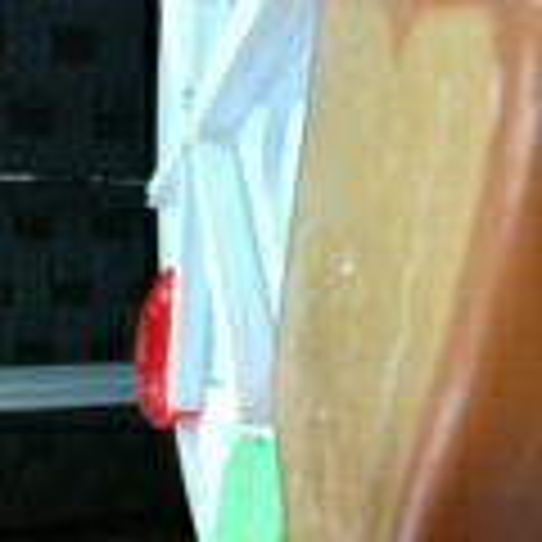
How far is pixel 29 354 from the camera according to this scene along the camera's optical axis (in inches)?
28.61

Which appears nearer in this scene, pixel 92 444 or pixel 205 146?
pixel 205 146

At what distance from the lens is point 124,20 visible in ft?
1.94

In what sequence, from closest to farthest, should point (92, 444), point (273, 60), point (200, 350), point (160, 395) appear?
1. point (273, 60)
2. point (200, 350)
3. point (160, 395)
4. point (92, 444)

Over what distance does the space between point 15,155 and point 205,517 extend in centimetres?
50.1

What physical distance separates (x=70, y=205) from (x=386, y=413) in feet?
2.14

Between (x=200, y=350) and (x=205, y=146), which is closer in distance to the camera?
(x=205, y=146)

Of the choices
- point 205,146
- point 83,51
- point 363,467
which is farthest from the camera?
point 83,51

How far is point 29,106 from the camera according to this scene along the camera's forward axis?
61.0 cm

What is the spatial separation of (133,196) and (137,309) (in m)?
0.13

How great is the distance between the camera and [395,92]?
63mm

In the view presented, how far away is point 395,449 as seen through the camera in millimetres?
57

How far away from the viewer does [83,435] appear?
807 mm

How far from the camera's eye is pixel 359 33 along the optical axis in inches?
3.11

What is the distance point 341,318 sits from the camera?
78 millimetres

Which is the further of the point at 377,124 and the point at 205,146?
the point at 205,146

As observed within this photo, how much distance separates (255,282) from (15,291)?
601 mm

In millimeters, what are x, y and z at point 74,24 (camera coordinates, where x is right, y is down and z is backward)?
(-183, -224, -582)

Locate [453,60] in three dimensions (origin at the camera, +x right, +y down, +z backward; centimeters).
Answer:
(1.2, -1.7, -5.0)

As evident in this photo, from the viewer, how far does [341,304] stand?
7.8 cm

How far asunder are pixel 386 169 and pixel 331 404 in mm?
30

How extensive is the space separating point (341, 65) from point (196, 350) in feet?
0.46

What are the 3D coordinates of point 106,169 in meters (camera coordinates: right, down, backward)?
(-0.179, -0.118, -0.657)
